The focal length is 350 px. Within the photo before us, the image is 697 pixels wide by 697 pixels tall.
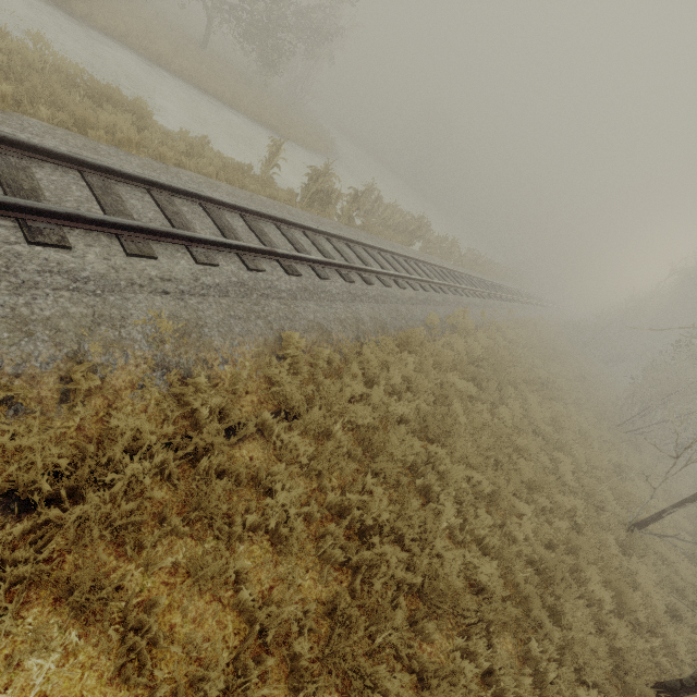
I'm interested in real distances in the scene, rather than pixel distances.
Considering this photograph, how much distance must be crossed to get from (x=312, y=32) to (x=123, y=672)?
32065mm

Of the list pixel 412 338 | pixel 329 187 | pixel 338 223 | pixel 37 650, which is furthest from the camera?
pixel 329 187

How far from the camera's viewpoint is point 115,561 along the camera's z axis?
2973mm

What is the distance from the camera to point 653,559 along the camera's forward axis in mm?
9039

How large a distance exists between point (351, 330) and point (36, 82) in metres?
7.76

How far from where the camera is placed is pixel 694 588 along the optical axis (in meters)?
8.68

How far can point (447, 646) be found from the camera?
166 inches

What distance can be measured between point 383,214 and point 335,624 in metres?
17.2

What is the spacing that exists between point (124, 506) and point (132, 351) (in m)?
1.78

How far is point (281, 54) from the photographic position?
69.7 ft

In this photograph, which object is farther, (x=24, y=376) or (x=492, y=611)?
(x=492, y=611)

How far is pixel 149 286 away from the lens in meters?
4.64

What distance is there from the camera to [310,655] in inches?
120

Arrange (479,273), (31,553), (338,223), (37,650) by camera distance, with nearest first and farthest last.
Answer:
(37,650)
(31,553)
(338,223)
(479,273)

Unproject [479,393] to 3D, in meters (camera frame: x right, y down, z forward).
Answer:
(3.65, 1.26, 9.70)

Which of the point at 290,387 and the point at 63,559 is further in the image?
the point at 290,387

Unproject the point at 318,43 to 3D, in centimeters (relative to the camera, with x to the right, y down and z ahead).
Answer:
(-209, -2128, 2428)

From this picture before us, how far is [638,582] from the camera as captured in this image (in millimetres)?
7242

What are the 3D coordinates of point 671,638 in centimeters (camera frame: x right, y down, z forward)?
(602, 541, 649)

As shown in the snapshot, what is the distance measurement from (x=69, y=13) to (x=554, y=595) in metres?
23.3

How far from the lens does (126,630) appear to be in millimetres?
2637
